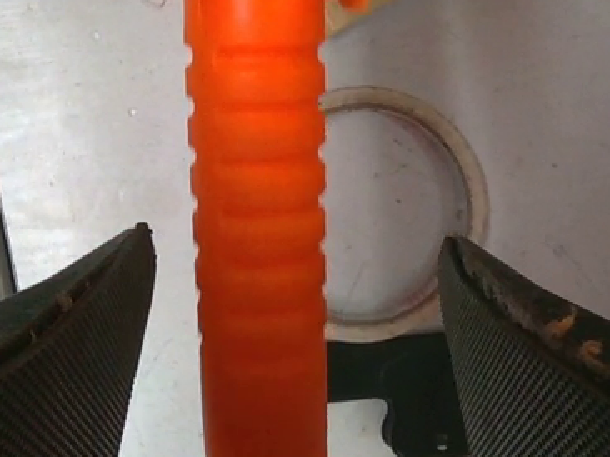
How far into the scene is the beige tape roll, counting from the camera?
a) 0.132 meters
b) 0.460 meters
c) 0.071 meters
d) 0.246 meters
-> d
